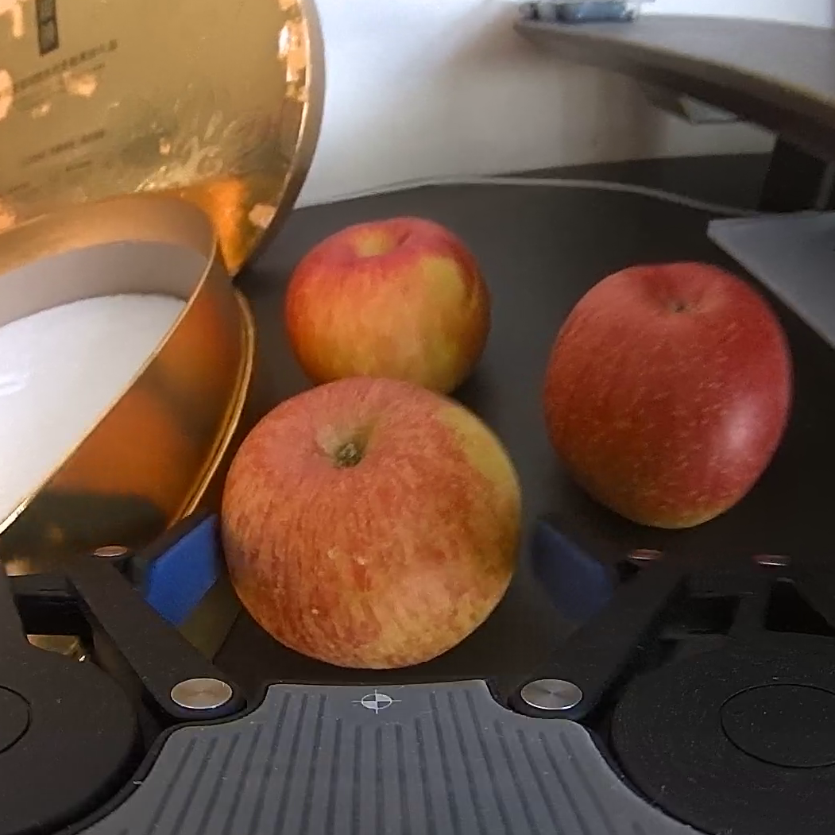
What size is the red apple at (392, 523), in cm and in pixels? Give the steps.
Physical size ≈ 7.0 cm
Endpoints: (221, 514), (518, 531)
Size in the image = √((518 - 221)² + (531 - 514)²) = 297 px
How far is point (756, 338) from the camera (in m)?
0.144
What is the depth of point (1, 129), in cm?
33.2
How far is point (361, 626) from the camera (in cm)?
12.1
